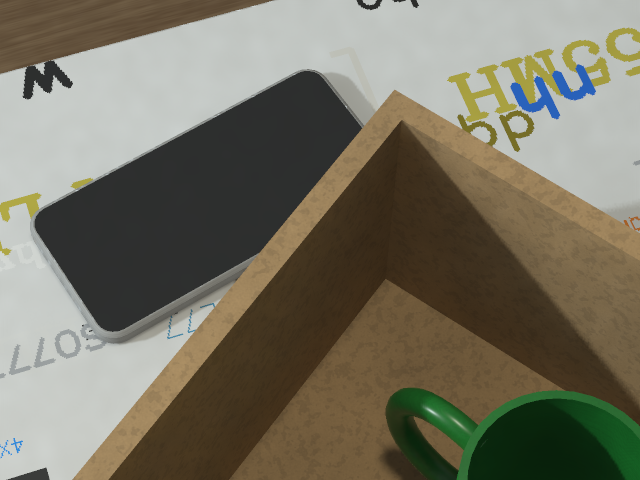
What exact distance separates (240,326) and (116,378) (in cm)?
12.9

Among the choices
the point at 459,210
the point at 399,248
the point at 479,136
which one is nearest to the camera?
the point at 459,210

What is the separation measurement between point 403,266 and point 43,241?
145 mm

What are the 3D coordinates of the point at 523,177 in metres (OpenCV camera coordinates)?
(0.068, -0.021, 0.580)

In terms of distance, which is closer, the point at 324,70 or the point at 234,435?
the point at 234,435

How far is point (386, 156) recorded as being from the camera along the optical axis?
0.599 m

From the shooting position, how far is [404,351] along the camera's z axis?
2.224 ft

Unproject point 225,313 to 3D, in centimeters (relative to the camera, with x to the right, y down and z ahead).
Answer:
(-3.0, 2.4, 55.4)

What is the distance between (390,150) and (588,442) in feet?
0.404

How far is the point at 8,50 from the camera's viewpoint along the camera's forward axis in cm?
187.9

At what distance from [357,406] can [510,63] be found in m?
0.177

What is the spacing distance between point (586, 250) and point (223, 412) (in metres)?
0.136

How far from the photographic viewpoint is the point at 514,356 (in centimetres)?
67.5

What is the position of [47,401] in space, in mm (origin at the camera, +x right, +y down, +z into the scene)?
(-105, 62, 669)

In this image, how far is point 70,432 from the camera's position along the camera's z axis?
2.174ft

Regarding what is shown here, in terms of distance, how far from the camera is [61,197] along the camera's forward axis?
705mm

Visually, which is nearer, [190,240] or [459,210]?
[459,210]

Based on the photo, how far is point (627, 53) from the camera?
0.752 m

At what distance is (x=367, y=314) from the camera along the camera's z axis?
0.685 meters

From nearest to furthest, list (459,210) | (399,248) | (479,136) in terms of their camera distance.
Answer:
(459,210)
(399,248)
(479,136)

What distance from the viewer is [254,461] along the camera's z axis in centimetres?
65.5
